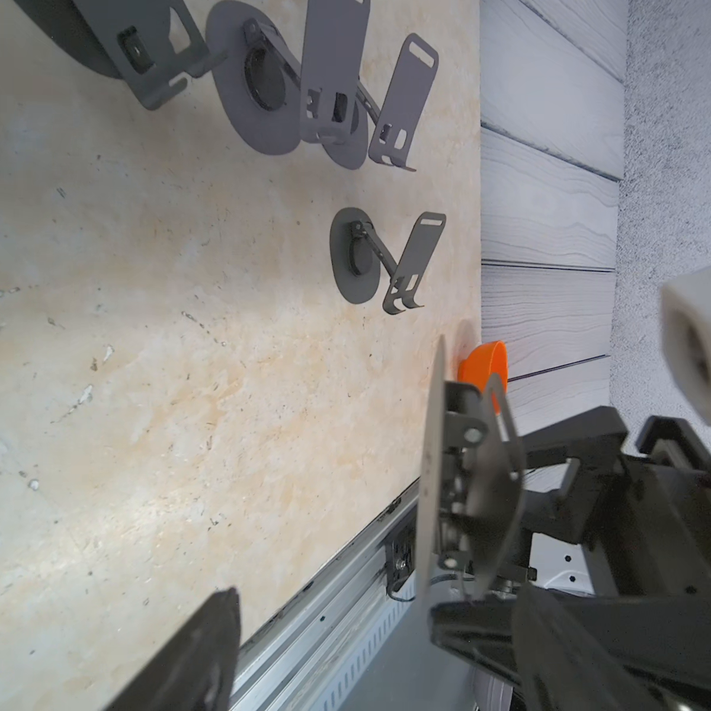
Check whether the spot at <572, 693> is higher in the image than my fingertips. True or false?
False.

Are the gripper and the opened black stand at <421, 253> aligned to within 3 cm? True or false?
False

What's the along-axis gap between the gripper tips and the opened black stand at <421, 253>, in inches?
Moving straight along its axis, the tool tip reaches the level of the opened black stand at <421, 253> after 11.7 in.

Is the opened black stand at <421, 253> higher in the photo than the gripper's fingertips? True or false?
True.

